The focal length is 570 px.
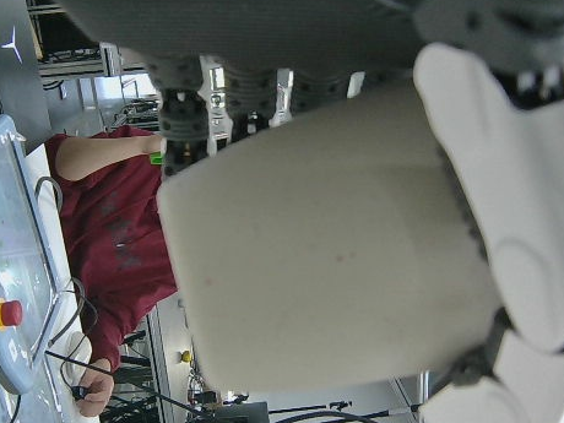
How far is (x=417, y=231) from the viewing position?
0.108m

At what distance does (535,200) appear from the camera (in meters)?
0.078

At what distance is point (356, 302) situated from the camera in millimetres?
111

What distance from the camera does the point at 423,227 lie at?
10.8 cm

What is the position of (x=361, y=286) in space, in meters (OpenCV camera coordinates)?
(0.015, 0.014, 0.110)

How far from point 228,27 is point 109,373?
1292 millimetres

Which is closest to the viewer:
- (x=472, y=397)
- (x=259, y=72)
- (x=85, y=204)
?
(x=472, y=397)

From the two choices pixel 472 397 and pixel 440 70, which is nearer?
pixel 440 70

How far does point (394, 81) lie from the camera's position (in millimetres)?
116

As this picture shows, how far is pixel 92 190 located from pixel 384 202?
1.466m

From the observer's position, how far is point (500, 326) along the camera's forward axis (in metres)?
0.094

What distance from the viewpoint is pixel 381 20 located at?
0.279 feet

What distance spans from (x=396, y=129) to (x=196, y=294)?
0.172 ft

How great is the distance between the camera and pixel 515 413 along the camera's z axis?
9.9 centimetres

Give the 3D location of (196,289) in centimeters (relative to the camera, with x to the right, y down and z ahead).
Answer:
(-1.8, 1.6, 11.8)

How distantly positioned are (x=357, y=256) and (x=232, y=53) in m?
0.044

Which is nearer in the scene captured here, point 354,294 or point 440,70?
point 440,70

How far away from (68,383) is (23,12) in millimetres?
711

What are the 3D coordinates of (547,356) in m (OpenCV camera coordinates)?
(0.040, 0.022, 0.088)

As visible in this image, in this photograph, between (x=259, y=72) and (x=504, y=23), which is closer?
(x=504, y=23)

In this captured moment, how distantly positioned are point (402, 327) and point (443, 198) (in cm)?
2.6

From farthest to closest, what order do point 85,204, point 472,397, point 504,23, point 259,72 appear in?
point 85,204 > point 259,72 > point 472,397 > point 504,23

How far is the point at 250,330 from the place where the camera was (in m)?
0.116
